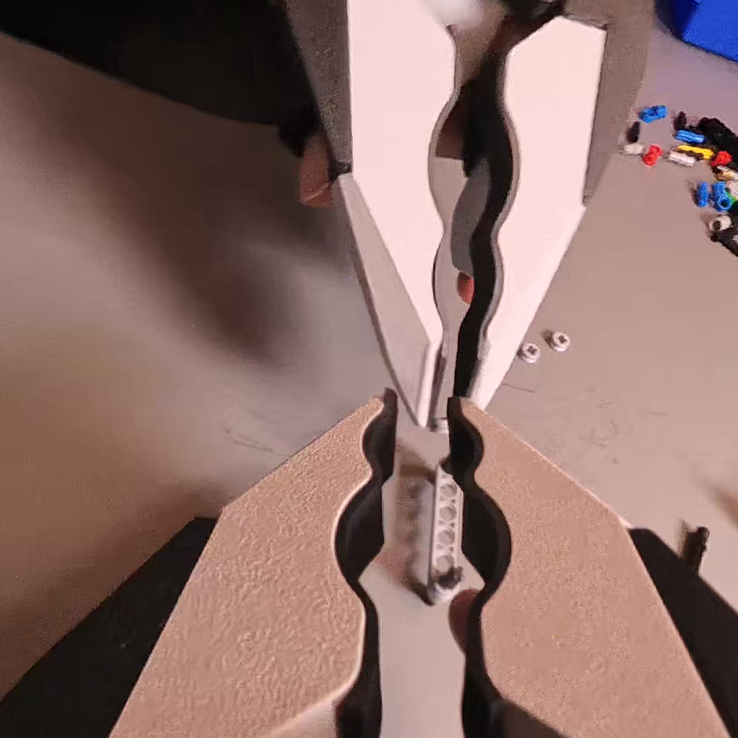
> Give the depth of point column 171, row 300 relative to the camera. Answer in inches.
9.0
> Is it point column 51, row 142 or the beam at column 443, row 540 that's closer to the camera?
beam at column 443, row 540
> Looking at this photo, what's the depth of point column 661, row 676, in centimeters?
6.5
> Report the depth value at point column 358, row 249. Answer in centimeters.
15.8
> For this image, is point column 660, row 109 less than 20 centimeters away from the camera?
No
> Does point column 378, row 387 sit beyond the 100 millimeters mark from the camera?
Yes
